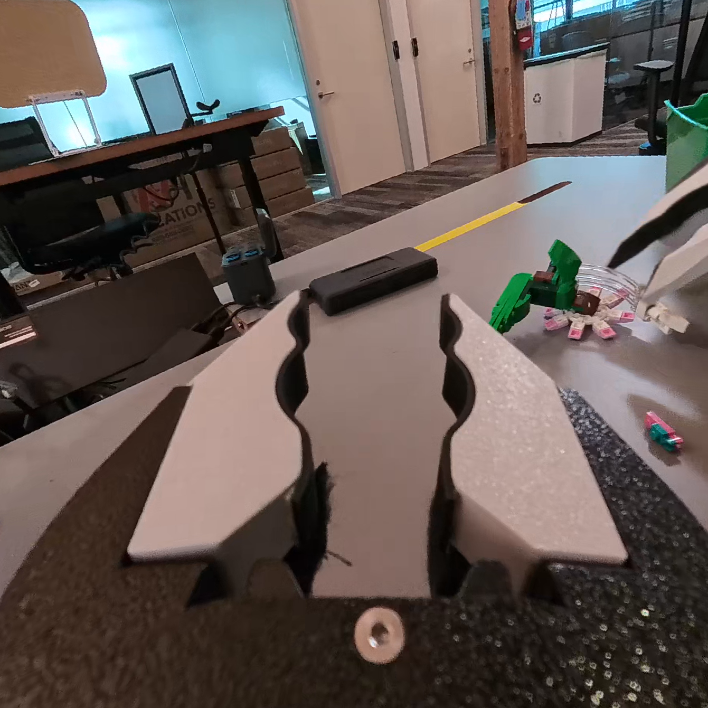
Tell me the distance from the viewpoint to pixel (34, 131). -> 215cm
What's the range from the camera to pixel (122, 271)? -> 213cm
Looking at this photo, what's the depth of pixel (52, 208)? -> 138cm
